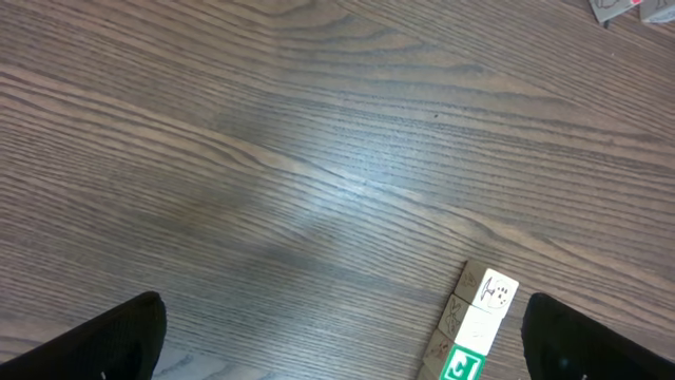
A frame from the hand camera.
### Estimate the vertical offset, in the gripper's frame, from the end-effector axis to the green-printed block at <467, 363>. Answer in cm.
Move 15.4 cm down.

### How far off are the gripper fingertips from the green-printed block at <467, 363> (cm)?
Something like 20.7 cm.

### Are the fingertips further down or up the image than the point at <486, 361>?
The fingertips are further up in the image.

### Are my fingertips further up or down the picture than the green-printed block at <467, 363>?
The fingertips are further up in the picture.

